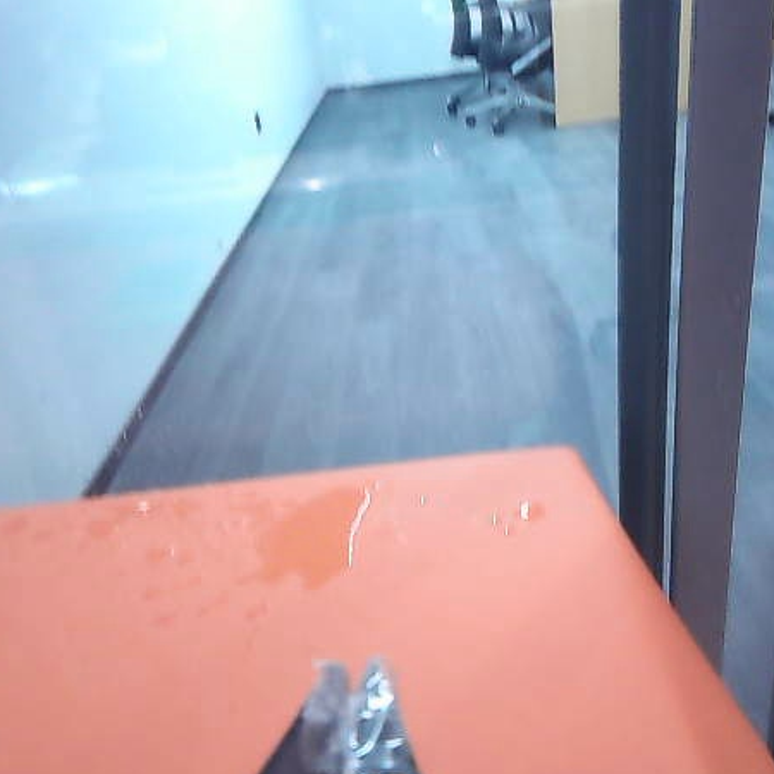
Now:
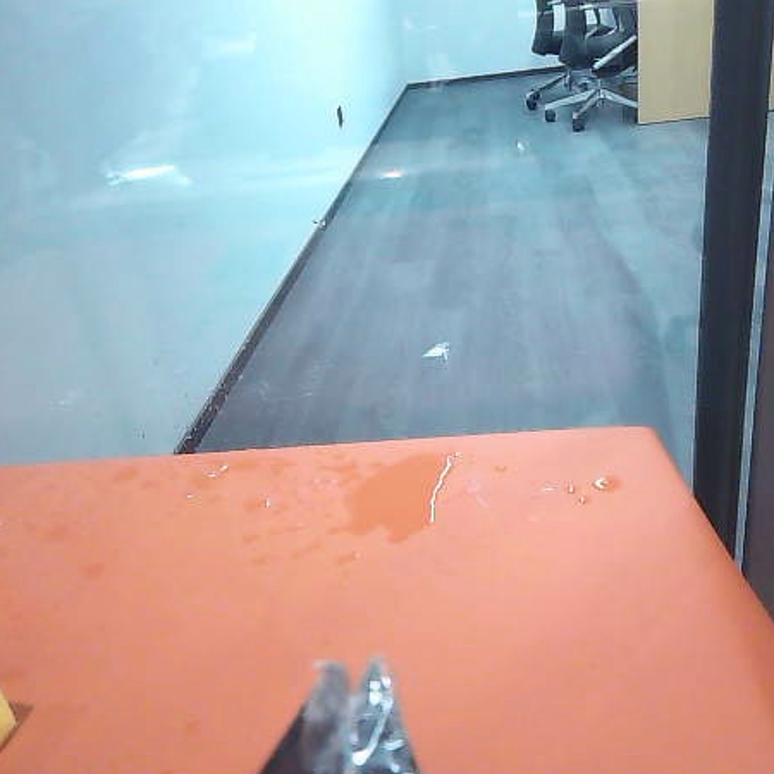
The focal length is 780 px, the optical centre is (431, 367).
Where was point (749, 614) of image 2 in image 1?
[677, 648]
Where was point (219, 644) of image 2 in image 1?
[114, 720]
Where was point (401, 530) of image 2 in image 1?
[316, 575]
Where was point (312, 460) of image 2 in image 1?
[221, 500]
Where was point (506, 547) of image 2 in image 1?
[427, 588]
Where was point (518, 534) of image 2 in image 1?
[440, 572]
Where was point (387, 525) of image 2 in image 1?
[301, 570]
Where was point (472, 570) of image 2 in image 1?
[391, 616]
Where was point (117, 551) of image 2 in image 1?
[3, 617]
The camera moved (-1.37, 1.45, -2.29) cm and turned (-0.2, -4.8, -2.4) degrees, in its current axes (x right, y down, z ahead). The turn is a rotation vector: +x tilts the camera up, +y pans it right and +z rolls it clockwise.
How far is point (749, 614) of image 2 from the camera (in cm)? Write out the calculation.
Match in image 1: (677, 648)
Lens distortion: small
With the camera's turn undone = (677, 648) rotated by (0.2, 4.8, 2.4) degrees = (738, 665)
Disparity in y = 665 - 614 = 51 px
Pixels from centre = 665 - 367 = 298 px
Depth = (focal length · move down - pixels from centre · move ahead) / disparity = (780 · 1.45 - 298 · (-2.29)) / 51 = (1131 - (-682.42)) / 51 = 1813.42 / 51 = 35.6 cm
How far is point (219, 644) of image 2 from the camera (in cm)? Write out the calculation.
Match in image 1: (114, 720)
Lens distortion: small
With the camera's turn undone = (114, 720) rotated by (0.2, 4.8, 2.4) degrees = (174, 694)
Disparity in y = 694 - 644 = 50 px
Pixels from centre = 694 - 367 = 327 px
Depth = (focal length · move down - pixels from centre · move ahead) / disparity = (780 · 1.45 - 327 · (-2.29)) / 50 = (1131 - (-748.83)) / 50 = 1879.83 / 50 = 37.6 cm
